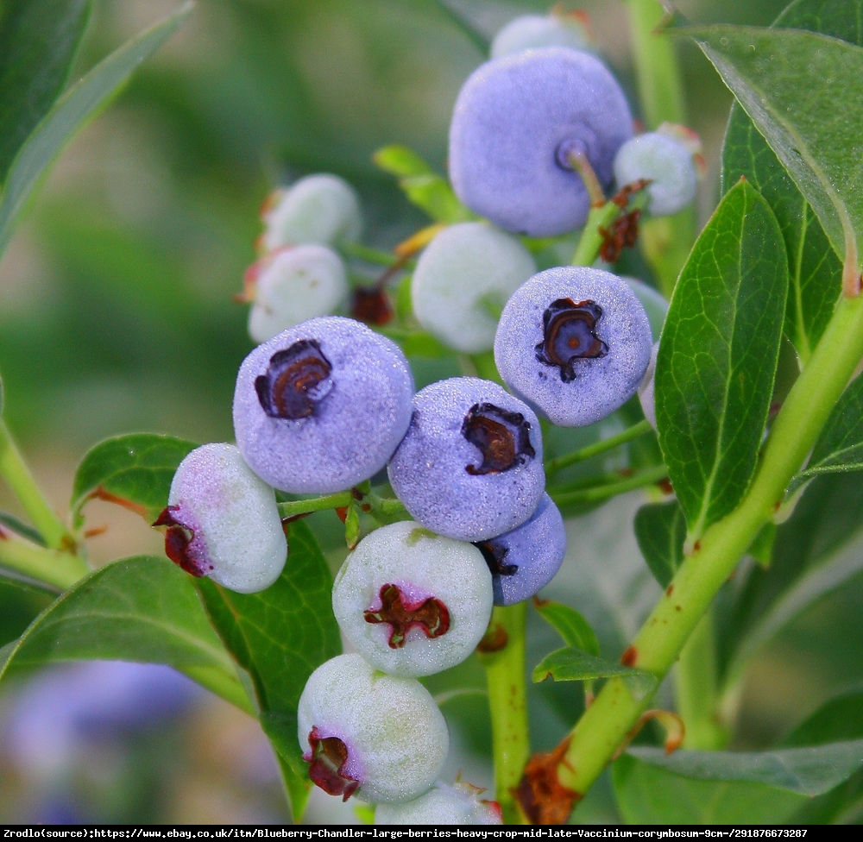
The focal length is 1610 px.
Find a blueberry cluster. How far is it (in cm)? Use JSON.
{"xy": [447, 424], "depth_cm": 14.4}
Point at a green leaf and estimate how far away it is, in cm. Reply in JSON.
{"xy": [721, 357], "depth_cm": 16.1}
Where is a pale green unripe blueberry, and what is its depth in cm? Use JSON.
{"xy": [413, 600], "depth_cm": 14.4}
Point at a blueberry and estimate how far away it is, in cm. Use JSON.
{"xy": [536, 138], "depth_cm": 17.4}
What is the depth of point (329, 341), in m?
0.143
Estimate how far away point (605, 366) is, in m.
0.154
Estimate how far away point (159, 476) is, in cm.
17.2
